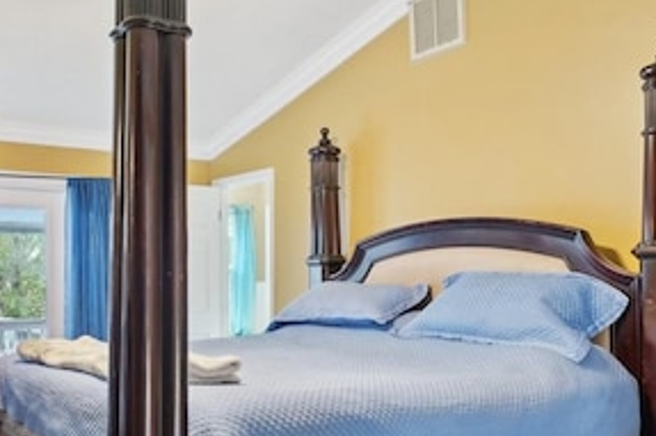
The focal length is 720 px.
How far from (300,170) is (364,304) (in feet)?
4.89

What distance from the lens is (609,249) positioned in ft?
11.0

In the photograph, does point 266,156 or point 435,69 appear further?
point 266,156

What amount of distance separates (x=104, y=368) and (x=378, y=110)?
2.69 metres

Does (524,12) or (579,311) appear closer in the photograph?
(579,311)

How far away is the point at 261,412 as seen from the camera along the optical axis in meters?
1.70

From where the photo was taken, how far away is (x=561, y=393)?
96.5 inches

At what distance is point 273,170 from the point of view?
511cm

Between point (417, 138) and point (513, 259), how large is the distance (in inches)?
37.5

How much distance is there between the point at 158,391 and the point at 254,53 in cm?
338

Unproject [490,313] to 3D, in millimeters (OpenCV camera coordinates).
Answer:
(641, 403, 3104)

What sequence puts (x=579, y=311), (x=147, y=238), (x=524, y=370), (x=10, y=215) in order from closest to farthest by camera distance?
1. (x=147, y=238)
2. (x=524, y=370)
3. (x=579, y=311)
4. (x=10, y=215)

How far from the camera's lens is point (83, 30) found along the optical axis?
3.84 meters

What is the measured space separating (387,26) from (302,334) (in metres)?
1.89

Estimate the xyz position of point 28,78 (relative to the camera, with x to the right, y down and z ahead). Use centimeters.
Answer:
(-181, -85, 414)

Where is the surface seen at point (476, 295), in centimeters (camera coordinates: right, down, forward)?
(61, 34, 325)

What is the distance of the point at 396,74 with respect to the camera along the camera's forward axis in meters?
4.28

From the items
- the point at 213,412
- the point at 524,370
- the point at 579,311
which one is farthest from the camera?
the point at 579,311

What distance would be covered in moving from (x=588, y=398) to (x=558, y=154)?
1333mm

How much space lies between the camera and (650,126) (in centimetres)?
298

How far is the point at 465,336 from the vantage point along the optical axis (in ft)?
10.2

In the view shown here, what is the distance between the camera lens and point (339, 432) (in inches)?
70.7

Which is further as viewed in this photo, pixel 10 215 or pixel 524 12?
pixel 10 215
